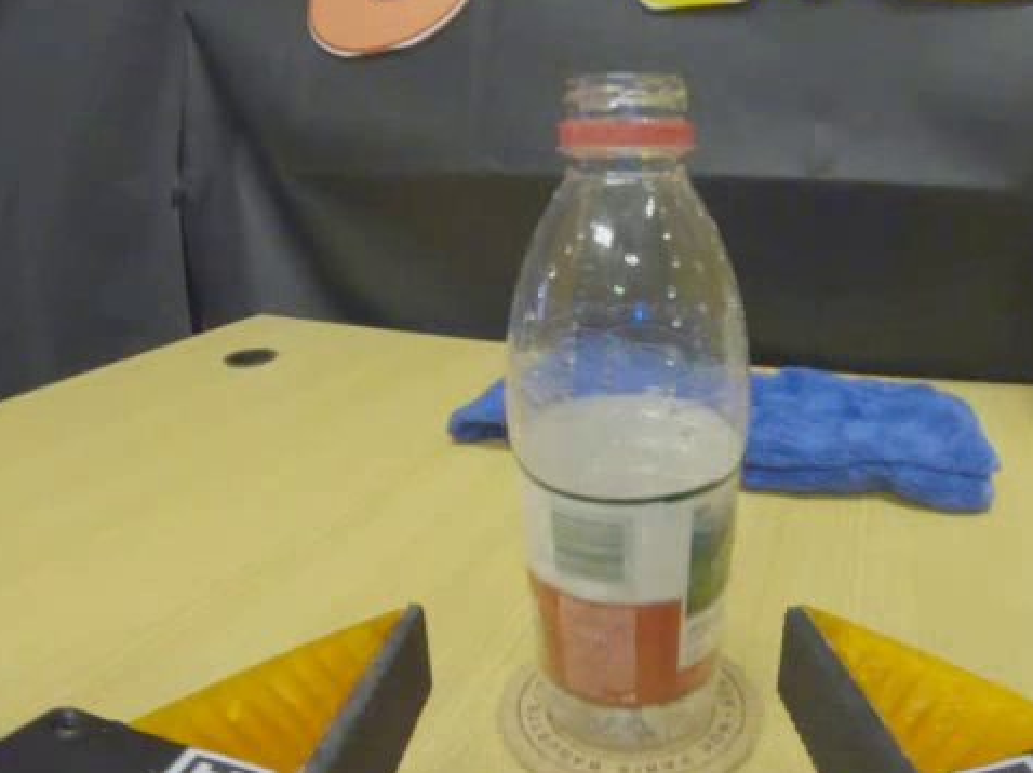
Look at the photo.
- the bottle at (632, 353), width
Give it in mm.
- about 56 mm
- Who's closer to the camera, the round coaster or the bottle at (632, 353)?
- the bottle
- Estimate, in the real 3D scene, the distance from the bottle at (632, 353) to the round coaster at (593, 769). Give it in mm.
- about 164 mm
